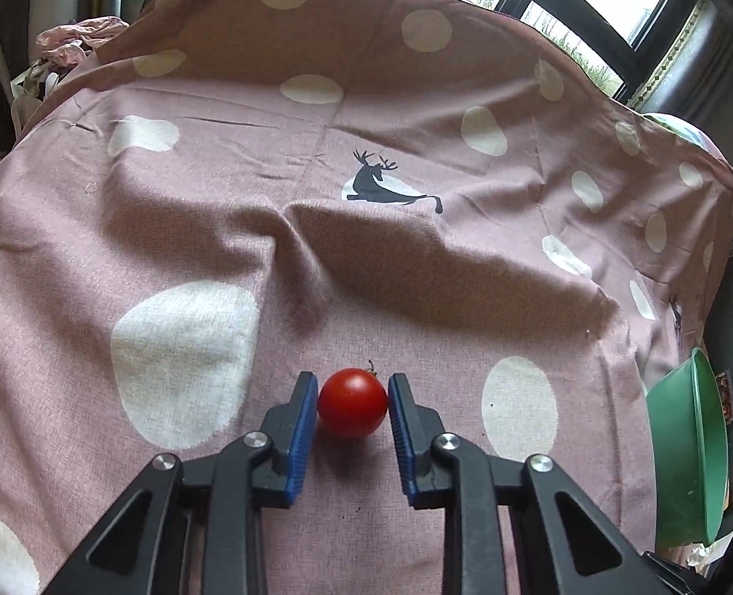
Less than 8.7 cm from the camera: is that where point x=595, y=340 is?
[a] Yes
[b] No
[b] No
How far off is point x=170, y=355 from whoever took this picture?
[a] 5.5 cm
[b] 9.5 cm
[b] 9.5 cm
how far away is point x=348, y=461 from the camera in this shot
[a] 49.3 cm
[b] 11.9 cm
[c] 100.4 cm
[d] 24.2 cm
[b] 11.9 cm
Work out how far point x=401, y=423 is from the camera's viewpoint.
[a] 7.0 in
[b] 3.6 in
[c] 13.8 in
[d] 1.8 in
[b] 3.6 in
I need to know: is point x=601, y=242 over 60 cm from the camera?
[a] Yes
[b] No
[b] No
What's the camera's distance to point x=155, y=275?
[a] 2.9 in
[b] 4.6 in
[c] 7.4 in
[b] 4.6 in
